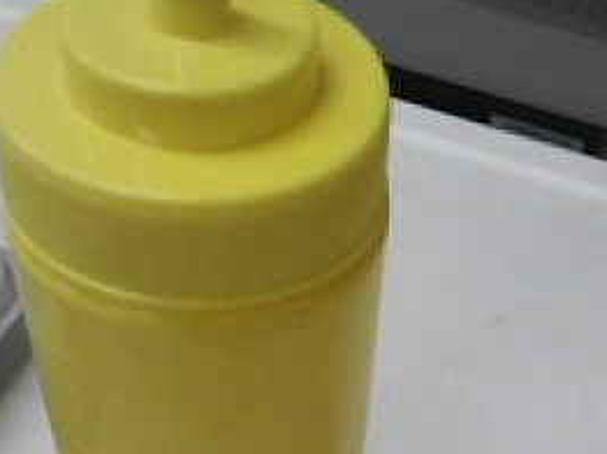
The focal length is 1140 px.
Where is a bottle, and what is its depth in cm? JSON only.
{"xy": [191, 114], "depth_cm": 15.7}
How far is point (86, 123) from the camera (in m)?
0.161
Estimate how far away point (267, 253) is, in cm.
16.4
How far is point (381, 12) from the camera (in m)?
0.430
